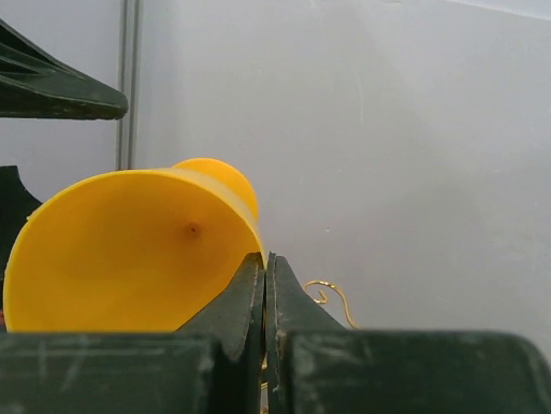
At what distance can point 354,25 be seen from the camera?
57.5 centimetres

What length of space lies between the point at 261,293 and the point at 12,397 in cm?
7.8

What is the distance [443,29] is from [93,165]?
693 mm

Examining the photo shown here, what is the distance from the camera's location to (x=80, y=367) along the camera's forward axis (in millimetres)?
32

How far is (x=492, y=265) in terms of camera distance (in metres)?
0.544

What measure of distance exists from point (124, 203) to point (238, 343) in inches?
3.84

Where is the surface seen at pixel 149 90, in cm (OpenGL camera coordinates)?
(-25.0, 23.1, -83.8)

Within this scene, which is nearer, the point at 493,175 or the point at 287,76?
the point at 493,175

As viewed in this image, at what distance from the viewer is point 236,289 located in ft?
0.348

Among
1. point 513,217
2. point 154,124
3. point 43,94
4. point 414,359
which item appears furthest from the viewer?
point 154,124

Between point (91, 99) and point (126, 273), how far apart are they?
70mm

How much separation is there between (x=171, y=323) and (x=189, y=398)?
0.150 metres

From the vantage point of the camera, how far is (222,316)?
0.291 feet

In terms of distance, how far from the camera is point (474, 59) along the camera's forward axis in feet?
1.649

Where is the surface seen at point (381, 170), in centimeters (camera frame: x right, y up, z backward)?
(15.1, 5.2, -60.1)

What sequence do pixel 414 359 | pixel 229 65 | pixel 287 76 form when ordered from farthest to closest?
pixel 229 65, pixel 287 76, pixel 414 359

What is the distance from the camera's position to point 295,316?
8.9 centimetres

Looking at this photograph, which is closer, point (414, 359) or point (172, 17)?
point (414, 359)

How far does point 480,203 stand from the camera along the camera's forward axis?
535mm

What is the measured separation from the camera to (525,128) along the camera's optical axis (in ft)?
1.602

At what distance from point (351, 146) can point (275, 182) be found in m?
0.153

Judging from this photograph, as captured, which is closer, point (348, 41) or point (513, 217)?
point (513, 217)

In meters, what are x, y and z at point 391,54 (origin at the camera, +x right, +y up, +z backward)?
(0.152, 0.200, -0.556)
